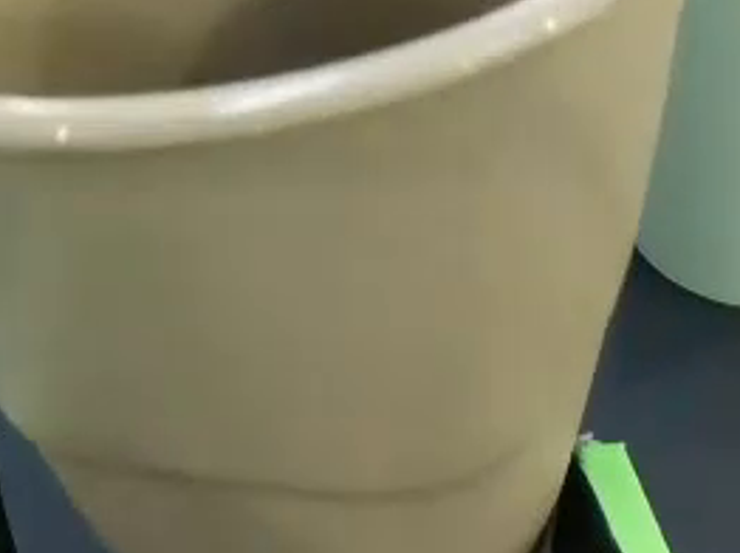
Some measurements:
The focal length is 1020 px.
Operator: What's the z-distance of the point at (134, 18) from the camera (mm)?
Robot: about 132 mm
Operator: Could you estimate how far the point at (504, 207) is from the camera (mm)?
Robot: about 67 mm
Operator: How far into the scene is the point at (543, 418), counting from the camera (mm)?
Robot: about 98 mm
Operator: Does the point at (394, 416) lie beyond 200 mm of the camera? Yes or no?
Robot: no
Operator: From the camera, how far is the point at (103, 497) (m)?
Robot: about 0.101 m
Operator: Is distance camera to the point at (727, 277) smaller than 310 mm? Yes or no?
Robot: yes
